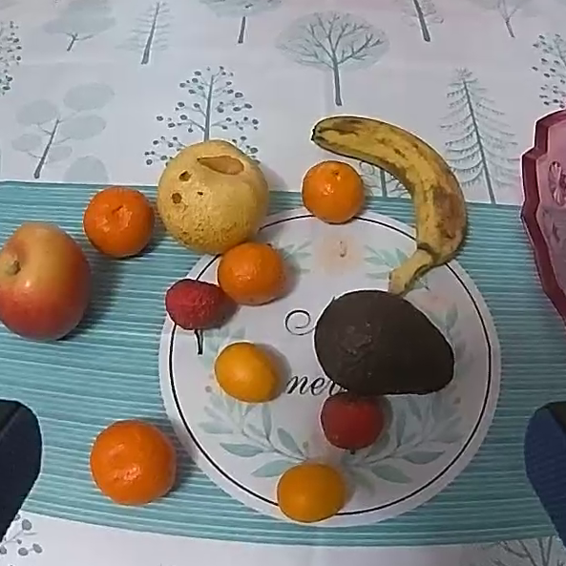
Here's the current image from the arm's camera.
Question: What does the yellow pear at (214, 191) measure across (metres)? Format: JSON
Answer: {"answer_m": 0.066}

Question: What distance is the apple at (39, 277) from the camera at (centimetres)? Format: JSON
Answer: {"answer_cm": 30.9}

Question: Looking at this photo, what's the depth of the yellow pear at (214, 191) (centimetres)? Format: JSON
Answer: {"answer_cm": 32.9}

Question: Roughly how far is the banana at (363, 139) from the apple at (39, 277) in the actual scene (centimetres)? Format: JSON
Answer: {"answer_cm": 23.2}

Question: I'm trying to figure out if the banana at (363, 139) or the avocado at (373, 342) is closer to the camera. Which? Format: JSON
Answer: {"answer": "avocado"}

